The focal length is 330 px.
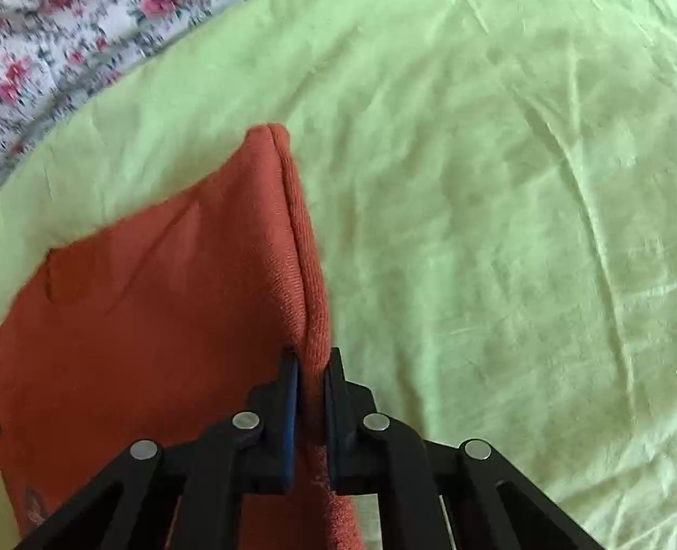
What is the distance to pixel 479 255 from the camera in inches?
4.89

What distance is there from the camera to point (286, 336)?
119 millimetres

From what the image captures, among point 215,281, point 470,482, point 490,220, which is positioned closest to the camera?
point 470,482

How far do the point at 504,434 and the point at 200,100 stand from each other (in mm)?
260

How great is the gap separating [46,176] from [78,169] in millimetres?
65

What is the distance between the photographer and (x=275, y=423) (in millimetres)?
80

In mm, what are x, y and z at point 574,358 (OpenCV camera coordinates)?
(88, 30, 99)

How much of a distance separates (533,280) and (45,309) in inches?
14.20

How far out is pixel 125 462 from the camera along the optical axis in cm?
5.8

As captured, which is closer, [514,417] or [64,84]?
[514,417]

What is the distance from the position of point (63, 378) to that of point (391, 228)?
0.251 metres

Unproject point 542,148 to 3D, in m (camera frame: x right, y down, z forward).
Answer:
(0.098, -0.059, 0.128)

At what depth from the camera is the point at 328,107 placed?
17.5cm

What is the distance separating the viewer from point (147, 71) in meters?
0.194

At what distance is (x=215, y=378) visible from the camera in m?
0.141

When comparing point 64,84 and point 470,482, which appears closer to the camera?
point 470,482

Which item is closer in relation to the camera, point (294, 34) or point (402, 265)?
point (402, 265)

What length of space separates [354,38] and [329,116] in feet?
0.213

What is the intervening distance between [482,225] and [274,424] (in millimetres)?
107

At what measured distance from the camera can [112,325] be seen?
18.3 centimetres

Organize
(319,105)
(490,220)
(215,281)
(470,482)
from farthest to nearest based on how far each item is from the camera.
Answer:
(319,105) → (215,281) → (490,220) → (470,482)

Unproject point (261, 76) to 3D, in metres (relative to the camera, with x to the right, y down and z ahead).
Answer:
(-0.049, -0.135, 0.193)

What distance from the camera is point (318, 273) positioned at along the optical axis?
12.6 cm
